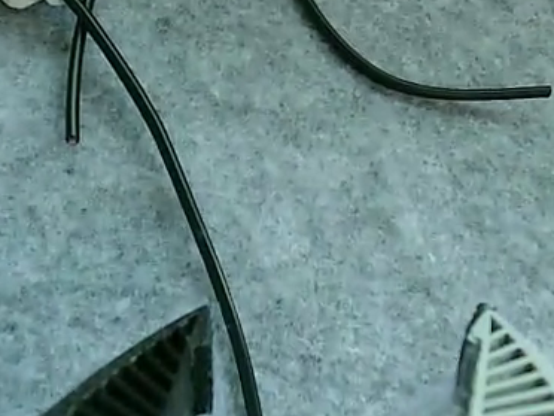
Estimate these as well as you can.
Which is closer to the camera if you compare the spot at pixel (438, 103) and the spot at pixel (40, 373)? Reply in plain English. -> The spot at pixel (40, 373) is nearer.
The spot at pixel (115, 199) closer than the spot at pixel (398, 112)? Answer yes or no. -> Yes.
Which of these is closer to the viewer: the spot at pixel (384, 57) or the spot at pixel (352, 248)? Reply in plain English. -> That's the spot at pixel (352, 248).
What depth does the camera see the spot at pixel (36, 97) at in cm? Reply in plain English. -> Close to 18.1 cm.
